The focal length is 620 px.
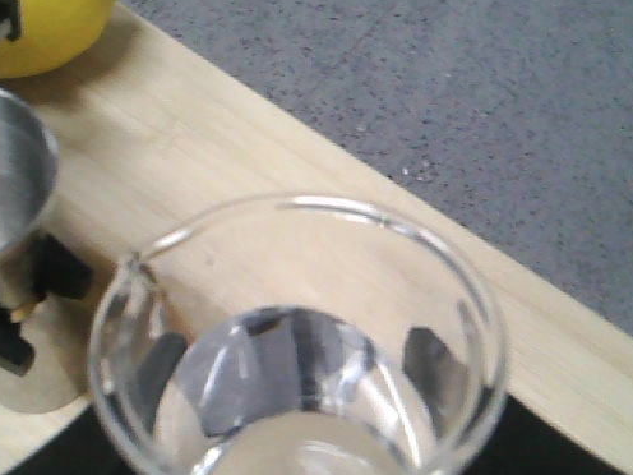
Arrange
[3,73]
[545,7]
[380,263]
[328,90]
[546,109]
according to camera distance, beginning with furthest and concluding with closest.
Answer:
[545,7] > [546,109] > [328,90] > [3,73] > [380,263]

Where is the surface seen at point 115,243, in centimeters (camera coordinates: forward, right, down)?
(24.2, -7.8, 0.2)

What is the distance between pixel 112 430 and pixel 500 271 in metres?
0.213

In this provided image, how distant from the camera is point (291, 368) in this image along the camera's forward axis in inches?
4.09

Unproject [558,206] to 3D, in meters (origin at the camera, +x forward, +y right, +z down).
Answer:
(0.313, 0.119, -0.016)

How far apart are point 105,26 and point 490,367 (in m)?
0.206

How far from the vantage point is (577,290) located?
292mm

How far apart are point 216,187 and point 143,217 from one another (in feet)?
0.107

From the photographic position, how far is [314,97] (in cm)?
31.9

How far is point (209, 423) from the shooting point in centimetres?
10.9

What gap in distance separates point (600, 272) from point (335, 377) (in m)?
0.234

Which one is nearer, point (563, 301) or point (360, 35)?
point (563, 301)

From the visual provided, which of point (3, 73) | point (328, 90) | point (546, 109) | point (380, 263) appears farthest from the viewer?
point (546, 109)

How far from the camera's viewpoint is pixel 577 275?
11.67 inches

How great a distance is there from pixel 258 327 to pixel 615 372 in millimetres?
205

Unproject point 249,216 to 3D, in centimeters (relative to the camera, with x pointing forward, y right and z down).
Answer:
(8.4, -0.9, -0.3)

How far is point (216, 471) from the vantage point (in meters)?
0.107

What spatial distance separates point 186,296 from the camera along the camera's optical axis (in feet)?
0.293

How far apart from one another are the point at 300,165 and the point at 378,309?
0.182 m

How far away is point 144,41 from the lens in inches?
11.48

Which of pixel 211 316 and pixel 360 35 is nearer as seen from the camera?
pixel 211 316

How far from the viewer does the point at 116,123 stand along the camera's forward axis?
26.8 cm

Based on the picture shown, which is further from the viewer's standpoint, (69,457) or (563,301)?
(563,301)
